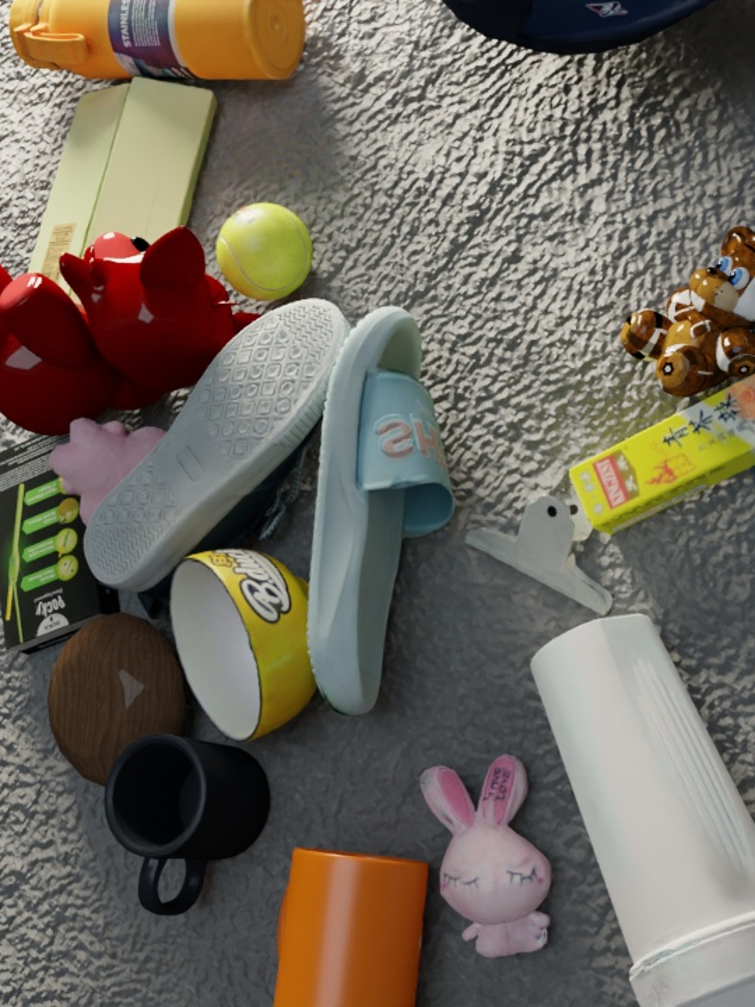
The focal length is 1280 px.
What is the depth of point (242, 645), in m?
0.754
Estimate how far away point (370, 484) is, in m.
0.731
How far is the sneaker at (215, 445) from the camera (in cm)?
82.5
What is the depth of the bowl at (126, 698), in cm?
83.7
